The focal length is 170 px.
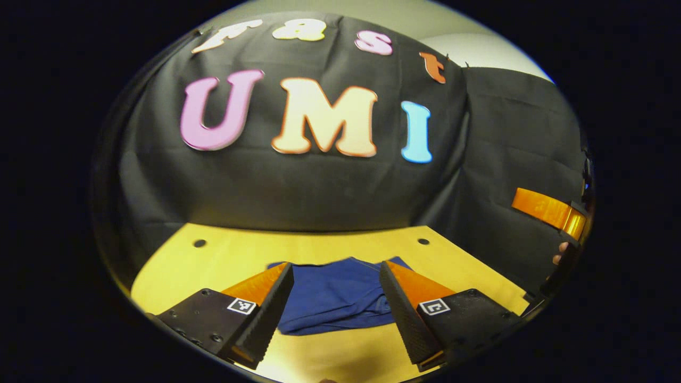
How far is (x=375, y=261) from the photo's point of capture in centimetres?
48.0

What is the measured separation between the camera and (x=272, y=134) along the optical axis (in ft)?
1.36

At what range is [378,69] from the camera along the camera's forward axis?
1.312 ft

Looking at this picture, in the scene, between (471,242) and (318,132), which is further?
(471,242)

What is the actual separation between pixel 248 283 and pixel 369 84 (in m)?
0.58

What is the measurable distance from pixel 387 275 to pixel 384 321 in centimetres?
24.9

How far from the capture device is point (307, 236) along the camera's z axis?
0.58 meters

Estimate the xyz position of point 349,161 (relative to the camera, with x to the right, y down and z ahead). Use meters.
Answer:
(0.030, -0.116, 0.516)

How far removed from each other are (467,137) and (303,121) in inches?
31.62

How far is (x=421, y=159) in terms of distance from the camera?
2.010 ft

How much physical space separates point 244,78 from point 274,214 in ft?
1.60

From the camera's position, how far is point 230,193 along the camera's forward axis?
1.418 feet

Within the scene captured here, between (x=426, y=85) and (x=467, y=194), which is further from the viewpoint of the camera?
(x=467, y=194)

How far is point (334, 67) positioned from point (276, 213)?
54.3 centimetres

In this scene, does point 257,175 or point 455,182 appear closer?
point 257,175

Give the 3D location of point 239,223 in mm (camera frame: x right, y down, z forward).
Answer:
(-335, 106, 491)

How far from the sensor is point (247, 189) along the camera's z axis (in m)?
0.44

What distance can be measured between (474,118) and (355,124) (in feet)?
2.31

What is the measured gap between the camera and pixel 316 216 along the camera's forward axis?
557 mm

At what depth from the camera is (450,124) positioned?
603 millimetres

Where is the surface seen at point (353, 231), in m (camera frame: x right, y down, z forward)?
(0.051, 0.161, 0.654)
